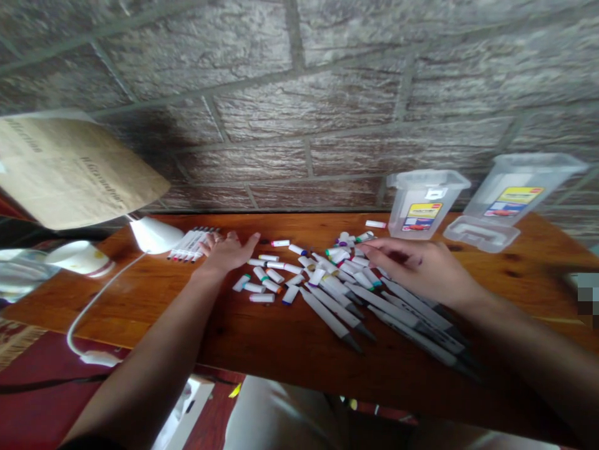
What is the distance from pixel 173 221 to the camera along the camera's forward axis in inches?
21.02

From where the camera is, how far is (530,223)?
0.397 metres

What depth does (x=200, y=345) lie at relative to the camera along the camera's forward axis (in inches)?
9.68

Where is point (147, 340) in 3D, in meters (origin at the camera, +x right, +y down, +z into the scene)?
(-0.182, 0.184, 0.222)

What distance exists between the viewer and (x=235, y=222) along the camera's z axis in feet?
1.637

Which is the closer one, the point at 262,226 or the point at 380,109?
the point at 380,109

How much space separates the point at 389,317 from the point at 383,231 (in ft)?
0.702

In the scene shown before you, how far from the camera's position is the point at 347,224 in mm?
444

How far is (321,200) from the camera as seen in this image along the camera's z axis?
1.584 feet

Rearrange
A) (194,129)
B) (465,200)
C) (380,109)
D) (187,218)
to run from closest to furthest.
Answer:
(380,109) → (194,129) → (465,200) → (187,218)

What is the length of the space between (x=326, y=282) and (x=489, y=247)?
0.895 feet

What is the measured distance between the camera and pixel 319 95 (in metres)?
0.311

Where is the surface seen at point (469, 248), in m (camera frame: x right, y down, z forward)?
(0.282, 0.052, 0.353)

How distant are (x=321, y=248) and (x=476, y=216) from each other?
291mm

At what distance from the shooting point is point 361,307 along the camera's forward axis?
27.3cm

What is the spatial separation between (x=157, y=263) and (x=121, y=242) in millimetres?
175

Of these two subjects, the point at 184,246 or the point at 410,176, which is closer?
the point at 410,176

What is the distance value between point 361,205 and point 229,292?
373mm

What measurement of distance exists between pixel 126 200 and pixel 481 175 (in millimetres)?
607

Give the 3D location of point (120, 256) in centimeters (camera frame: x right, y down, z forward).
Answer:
(-41.6, 9.8, 43.3)

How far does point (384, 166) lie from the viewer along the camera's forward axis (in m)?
0.394

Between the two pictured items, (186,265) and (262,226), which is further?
(262,226)

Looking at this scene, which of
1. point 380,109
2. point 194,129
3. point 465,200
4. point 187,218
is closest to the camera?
point 380,109
